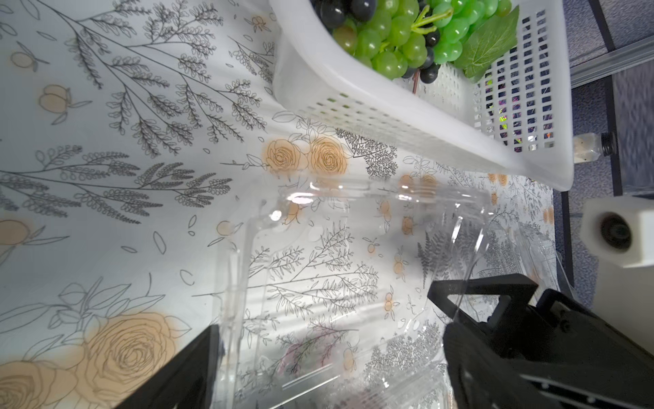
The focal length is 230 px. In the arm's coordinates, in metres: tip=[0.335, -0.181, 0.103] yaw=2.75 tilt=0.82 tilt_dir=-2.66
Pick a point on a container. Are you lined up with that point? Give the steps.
Container: pixel (332, 326)
Where the gripper would land if lowered vertically: (263, 292)
Offset right in the picture ≈ 0.059 m
Offset up in the picture ≈ -0.033 m
Picture right, in the arm's axes = (cos(yaw), sin(yaw)) = (cos(2.75), sin(2.75)) = (-0.924, 0.382)
Picture up, in the arm's axes = (-sin(yaw), cos(yaw)) = (-0.382, -0.924)
Move = offset right × picture right + offset up × picture up = 0.059 × (-0.924, 0.382) + (-0.033) × (-0.382, -0.924) = (-0.042, 0.053) m
Target = tip + move = (0.335, -0.181) + (-0.042, 0.053) = (0.293, -0.128) m
Length of the move = √((-0.042)² + 0.053²) = 0.068 m
Lined up (within 0.02 m)? 0.068 ≥ 0.02, so no
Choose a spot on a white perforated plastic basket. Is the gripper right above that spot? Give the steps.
White perforated plastic basket: pixel (516, 108)
Where the gripper would land if lowered vertically: (263, 292)
Offset right in the picture ≈ 0.291 m
Offset up in the picture ≈ 0.183 m
Picture right, in the arm's axes = (cos(yaw), sin(yaw)) = (cos(2.75), sin(2.75)) = (-0.924, 0.382)
Picture up, in the arm's axes = (-sin(yaw), cos(yaw)) = (-0.382, -0.924)
Move = offset right × picture right + offset up × picture up = 0.291 × (-0.924, 0.382) + 0.183 × (-0.382, -0.924) = (-0.339, -0.058) m
Target = tip + move = (0.335, -0.181) + (-0.339, -0.058) = (-0.004, -0.239) m
Length of the move = √((-0.339)² + (-0.058)²) = 0.344 m
Lined up (within 0.02 m)? 0.344 ≥ 0.02, so no
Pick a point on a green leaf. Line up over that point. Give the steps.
Green leaf: pixel (494, 39)
Where the gripper would land if lowered vertically: (263, 292)
Offset right in the picture ≈ 0.233 m
Offset up in the picture ≈ 0.245 m
Picture right, in the arm's axes = (cos(yaw), sin(yaw)) = (cos(2.75), sin(2.75)) = (-0.924, 0.382)
Picture up, in the arm's axes = (-sin(yaw), cos(yaw)) = (-0.382, -0.924)
Move = offset right × picture right + offset up × picture up = 0.233 × (-0.924, 0.382) + 0.245 × (-0.382, -0.924) = (-0.309, -0.137) m
Target = tip + move = (0.335, -0.181) + (-0.309, -0.137) = (0.026, -0.318) m
Length of the move = √((-0.309)² + (-0.137)²) = 0.338 m
Already lined up (within 0.02 m)? 0.338 ≥ 0.02, so no
